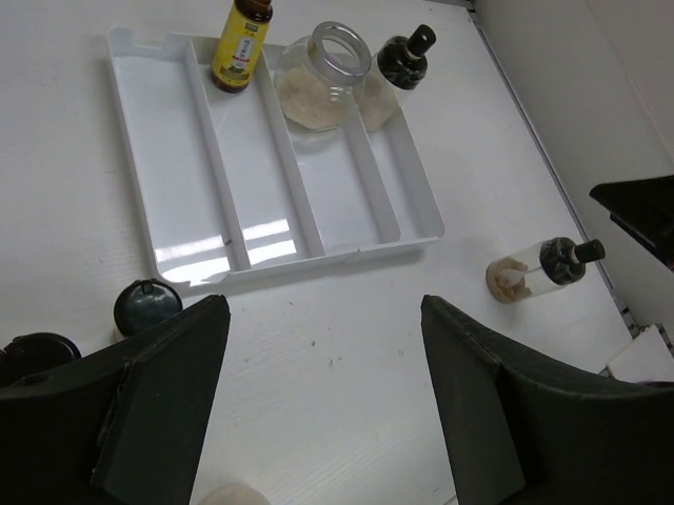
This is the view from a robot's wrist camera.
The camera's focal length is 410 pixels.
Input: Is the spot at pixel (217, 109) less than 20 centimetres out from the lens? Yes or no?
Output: no
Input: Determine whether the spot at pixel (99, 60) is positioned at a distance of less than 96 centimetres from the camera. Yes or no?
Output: yes
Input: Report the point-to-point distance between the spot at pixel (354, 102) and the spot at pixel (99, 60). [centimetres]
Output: The vector from the spot at pixel (354, 102) to the spot at pixel (99, 60) has a length of 26.8 centimetres.
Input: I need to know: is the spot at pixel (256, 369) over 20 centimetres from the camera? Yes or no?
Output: yes
